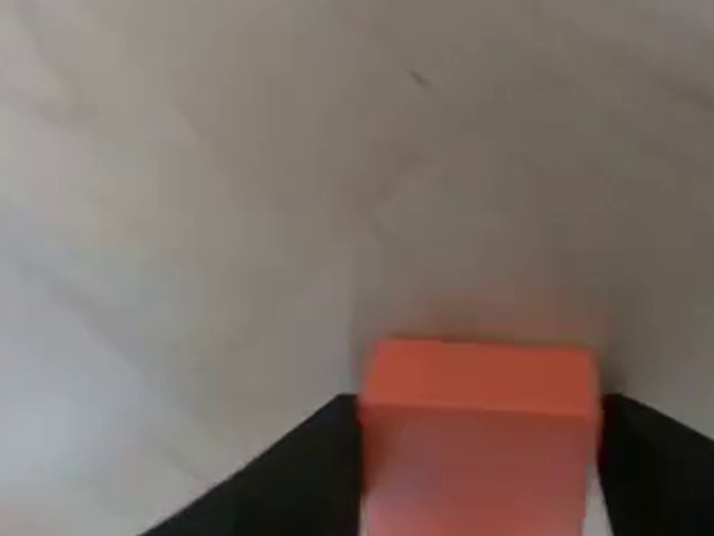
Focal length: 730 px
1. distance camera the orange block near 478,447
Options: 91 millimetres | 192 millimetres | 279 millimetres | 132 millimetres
91 millimetres
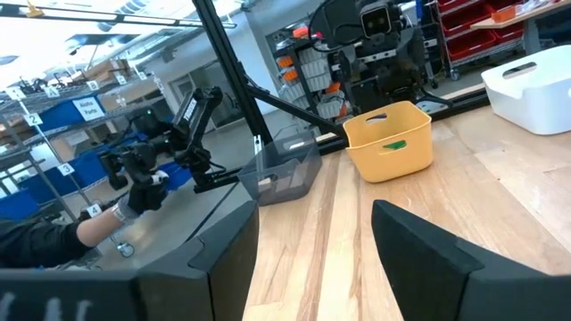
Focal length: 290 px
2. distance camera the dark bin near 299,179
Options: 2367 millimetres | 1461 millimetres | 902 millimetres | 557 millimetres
557 millimetres
